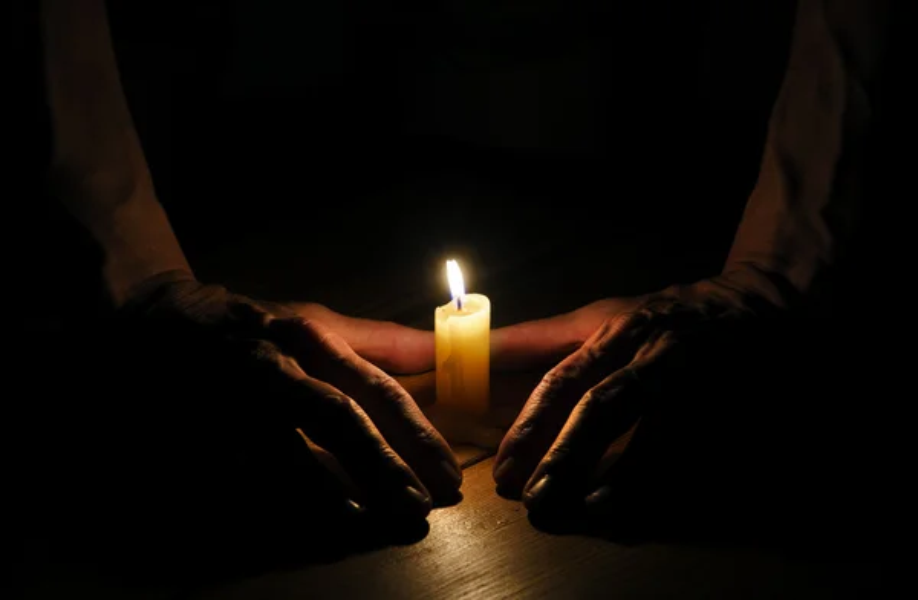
Camera-to-candle seen at (462, 348) range in inches? Just the number.
33.3
From the image, estimate how long the candle seen at (462, 348) really is. In inches, please. Just the number.
3.3
The candle seen at (462, 348) — how wide is it in reality in inches? Just the number.
1.2
